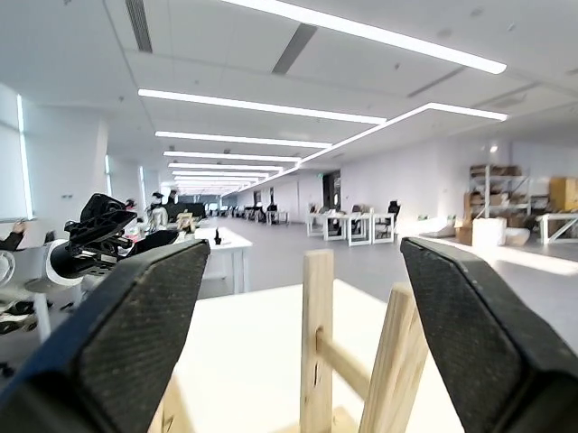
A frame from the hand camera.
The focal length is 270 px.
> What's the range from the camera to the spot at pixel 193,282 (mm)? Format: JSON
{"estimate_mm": 85}
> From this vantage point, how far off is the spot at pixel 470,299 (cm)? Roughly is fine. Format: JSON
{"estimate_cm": 6}
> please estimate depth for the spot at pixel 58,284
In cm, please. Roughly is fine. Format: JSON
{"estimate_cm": 37}
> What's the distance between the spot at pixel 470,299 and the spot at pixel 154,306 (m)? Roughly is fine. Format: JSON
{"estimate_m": 0.07}
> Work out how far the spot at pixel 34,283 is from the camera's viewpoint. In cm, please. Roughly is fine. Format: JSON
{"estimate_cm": 36}
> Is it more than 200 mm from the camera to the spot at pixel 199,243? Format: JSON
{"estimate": false}
